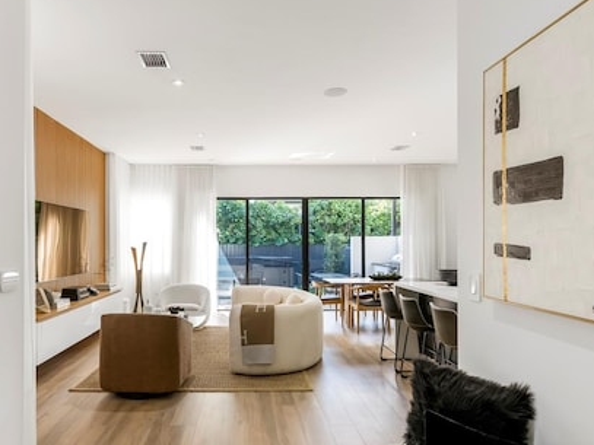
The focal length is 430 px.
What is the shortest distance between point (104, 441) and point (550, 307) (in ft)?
8.67

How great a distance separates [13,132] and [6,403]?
53.5 inches

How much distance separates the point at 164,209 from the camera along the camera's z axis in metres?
7.52

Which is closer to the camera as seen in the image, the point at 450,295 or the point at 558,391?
the point at 558,391

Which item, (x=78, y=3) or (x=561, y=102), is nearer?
(x=561, y=102)

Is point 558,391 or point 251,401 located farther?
point 251,401

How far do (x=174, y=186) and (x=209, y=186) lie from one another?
0.63m

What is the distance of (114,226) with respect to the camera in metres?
6.73

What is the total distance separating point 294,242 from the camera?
26.5ft

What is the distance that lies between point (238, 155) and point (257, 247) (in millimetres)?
1857

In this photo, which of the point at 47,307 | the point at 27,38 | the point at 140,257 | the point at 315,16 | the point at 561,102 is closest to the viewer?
the point at 561,102

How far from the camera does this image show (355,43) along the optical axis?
3.19m

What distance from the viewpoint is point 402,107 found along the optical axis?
15.6 ft

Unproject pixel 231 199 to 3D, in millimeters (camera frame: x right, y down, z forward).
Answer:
(-1235, -419, 7919)

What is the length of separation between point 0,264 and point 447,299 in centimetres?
334

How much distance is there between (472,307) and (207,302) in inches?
199

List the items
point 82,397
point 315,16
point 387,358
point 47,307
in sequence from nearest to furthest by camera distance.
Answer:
point 315,16 < point 82,397 < point 47,307 < point 387,358

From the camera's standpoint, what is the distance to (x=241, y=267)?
7.95 metres

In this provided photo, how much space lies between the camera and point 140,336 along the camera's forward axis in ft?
11.2

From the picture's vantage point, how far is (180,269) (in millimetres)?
7503

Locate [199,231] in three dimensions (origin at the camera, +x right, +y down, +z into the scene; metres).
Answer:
(-1.76, 0.16, 7.57)

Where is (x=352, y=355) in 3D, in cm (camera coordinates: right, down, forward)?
(62, 156, 513)

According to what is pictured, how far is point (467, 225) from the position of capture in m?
2.04
